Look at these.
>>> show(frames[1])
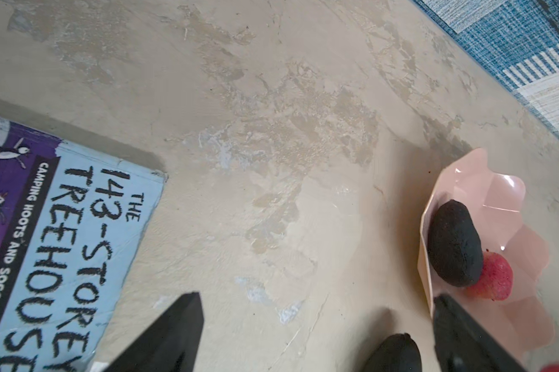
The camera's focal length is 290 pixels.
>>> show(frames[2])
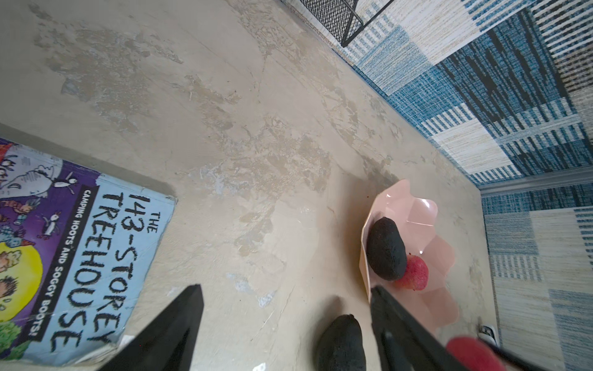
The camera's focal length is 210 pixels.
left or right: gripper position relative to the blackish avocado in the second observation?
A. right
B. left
B
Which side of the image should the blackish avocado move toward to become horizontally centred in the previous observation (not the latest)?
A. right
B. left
B
